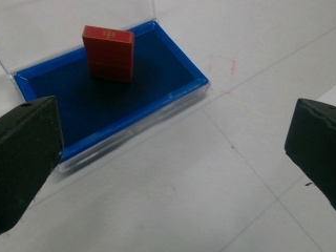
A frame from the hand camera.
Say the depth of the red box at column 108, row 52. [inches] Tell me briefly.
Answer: Somewhere near 6.1 inches.
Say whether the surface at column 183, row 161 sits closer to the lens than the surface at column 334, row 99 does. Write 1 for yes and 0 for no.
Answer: 1
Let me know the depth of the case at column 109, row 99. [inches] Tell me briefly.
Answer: Around 6.8 inches.
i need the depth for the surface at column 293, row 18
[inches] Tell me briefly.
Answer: Maybe 10.8 inches.
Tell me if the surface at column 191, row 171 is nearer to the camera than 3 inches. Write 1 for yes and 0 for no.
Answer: 0
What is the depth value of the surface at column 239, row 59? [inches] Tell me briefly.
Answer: Roughly 9.1 inches.
